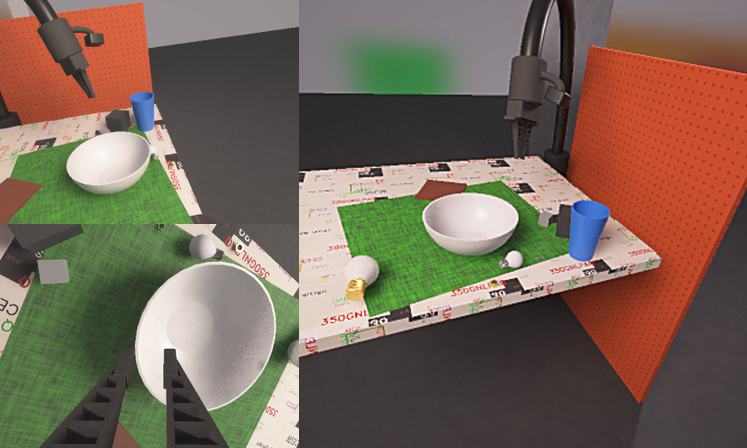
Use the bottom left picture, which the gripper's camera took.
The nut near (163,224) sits 198 mm from the gripper's fingertips.
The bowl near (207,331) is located 210 mm from the end effector's fingertips.
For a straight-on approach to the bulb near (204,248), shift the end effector 58 mm right and 45 mm up.
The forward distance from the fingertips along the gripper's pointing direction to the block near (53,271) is 119 mm.
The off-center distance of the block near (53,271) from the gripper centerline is 109 mm left.
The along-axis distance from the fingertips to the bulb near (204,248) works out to 167 mm.
